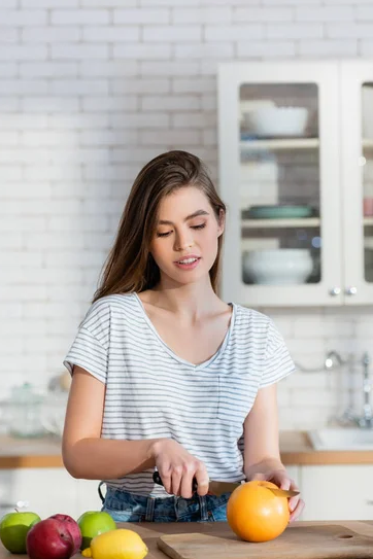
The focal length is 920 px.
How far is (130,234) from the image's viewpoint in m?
2.10

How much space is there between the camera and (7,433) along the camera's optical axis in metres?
3.91

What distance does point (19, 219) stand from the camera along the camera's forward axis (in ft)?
13.1

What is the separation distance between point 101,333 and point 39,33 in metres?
2.29

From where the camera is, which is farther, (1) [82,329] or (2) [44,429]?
(2) [44,429]

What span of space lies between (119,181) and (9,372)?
943 millimetres

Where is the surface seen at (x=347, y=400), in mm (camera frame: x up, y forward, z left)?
(-524, 3965, -695)

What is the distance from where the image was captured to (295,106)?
142 inches

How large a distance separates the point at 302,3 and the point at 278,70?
54 centimetres

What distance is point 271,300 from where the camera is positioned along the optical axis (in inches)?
142

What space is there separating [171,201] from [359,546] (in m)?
0.85

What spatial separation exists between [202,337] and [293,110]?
171cm

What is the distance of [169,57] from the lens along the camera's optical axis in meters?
3.97

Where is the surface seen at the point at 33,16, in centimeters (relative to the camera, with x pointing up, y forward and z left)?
(113, 397, 66)

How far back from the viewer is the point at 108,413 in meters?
2.02

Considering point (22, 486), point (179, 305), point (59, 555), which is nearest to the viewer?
point (59, 555)

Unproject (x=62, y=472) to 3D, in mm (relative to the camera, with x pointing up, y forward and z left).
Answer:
(-690, 3298, 444)

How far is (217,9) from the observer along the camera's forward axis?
3.96 m

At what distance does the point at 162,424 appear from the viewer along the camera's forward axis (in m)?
2.01

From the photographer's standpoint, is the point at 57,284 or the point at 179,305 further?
the point at 57,284

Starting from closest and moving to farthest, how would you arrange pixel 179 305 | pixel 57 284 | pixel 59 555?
pixel 59 555 < pixel 179 305 < pixel 57 284

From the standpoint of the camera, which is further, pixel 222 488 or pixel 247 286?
pixel 247 286

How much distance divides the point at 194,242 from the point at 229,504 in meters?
0.61
